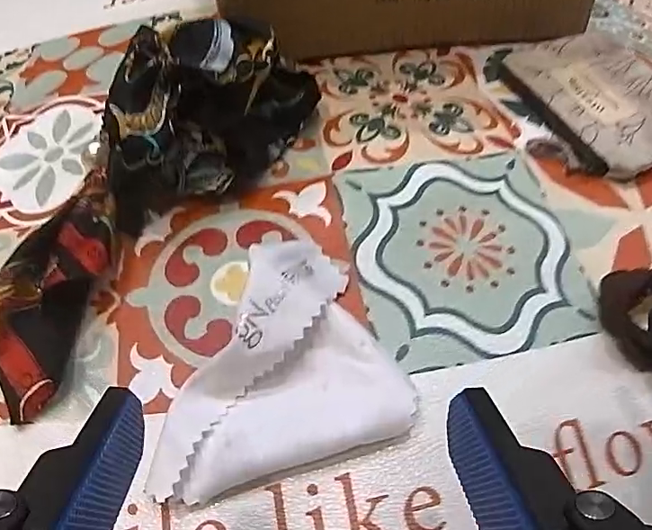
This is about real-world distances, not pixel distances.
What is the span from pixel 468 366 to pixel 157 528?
0.117m

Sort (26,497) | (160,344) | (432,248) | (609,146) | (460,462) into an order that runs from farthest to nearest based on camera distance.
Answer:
(609,146) > (432,248) > (160,344) > (460,462) > (26,497)

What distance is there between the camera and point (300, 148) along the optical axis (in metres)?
0.255

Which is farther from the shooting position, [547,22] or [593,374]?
[547,22]

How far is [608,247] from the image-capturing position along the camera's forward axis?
215mm

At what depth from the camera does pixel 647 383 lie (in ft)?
0.581

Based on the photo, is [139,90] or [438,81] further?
[438,81]

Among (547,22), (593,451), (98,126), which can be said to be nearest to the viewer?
(593,451)

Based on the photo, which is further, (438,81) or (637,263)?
(438,81)

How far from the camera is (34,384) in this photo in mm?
180

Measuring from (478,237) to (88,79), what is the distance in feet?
0.801

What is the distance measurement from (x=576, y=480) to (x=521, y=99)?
0.199 m

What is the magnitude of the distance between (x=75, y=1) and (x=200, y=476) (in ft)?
1.302

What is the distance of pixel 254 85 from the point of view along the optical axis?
0.212 metres

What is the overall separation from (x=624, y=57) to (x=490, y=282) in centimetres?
17.7

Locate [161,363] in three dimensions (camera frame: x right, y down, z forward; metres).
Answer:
(-0.058, 0.035, 0.189)

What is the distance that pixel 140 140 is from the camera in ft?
0.622

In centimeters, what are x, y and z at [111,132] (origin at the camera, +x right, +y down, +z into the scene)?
(-8.0, -5.0, 19.3)

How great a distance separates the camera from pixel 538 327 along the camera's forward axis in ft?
0.637

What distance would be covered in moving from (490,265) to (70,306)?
16.2cm

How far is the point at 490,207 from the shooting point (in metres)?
0.229

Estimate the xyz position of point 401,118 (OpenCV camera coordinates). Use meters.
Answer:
(0.038, -0.072, 0.266)

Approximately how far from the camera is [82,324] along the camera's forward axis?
0.199 metres
